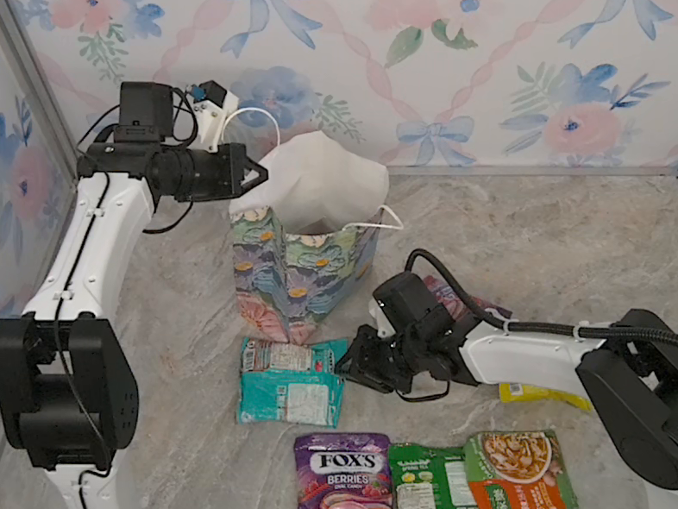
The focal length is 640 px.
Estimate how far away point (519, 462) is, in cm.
87.1
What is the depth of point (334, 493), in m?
0.82
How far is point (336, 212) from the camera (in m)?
1.03
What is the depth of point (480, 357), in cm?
69.1
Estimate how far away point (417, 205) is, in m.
1.19
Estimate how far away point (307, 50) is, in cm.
107.2
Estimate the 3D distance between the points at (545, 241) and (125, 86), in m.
0.75
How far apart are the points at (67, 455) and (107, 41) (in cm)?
72.9
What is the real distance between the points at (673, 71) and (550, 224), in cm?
33.0
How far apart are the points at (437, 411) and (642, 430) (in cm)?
43.7
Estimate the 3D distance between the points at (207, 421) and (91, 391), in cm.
43.6
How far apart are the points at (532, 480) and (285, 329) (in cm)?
40.1
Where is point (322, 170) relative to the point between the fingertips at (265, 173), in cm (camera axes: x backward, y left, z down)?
-3.2, -7.7, -0.8
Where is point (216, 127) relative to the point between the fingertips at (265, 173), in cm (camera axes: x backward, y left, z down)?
8.2, 5.1, -5.0
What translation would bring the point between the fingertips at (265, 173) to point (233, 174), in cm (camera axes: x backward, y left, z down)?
10.8, 2.5, 1.2
